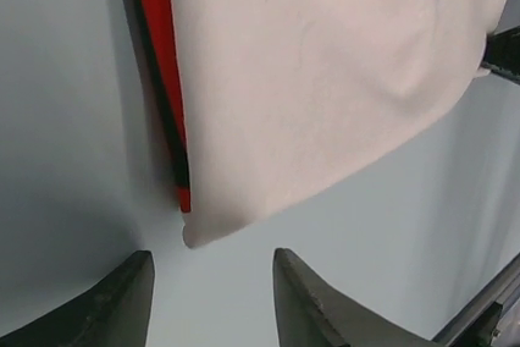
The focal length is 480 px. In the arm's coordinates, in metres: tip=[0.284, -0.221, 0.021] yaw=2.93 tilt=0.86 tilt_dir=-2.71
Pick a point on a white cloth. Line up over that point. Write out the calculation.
White cloth: pixel (333, 27)
Where the gripper would land: (181, 247)
Offset right in the picture: about 0.050 m
Offset up in the picture: about 0.067 m
Picture right, in the arm's axes = (cos(yaw), sin(yaw)) = (cos(2.93), sin(2.93)) = (-0.978, 0.210)
Picture up, in the arm's axes = (-sin(yaw), cos(yaw)) = (-0.210, -0.978)
Move = offset right * picture right + offset up * picture up = 0.050 * (-0.978, 0.210) + 0.067 * (-0.210, -0.978) = (-0.063, -0.055) m
Target = tip + move = (0.284, -0.221) + (-0.063, -0.055) = (0.221, -0.276) m
Length of the move = sqrt((-0.063)^2 + (-0.055)^2) = 0.084 m
Lined up before moving (within 0.02 m)? 0.084 >= 0.02, so no
